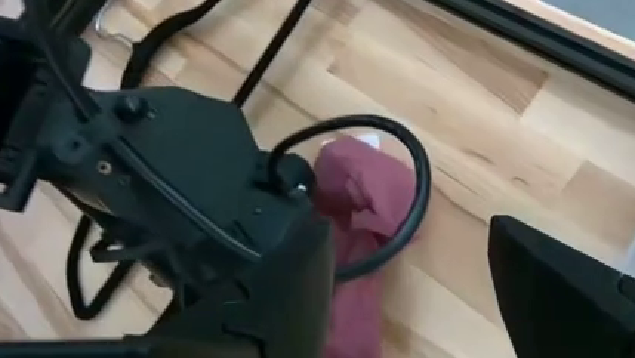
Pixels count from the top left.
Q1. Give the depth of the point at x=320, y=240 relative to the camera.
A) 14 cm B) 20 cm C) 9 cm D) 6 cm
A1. C) 9 cm

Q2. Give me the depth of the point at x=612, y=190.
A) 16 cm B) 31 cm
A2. B) 31 cm

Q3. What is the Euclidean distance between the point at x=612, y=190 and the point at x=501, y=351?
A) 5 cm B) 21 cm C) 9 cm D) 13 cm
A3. D) 13 cm

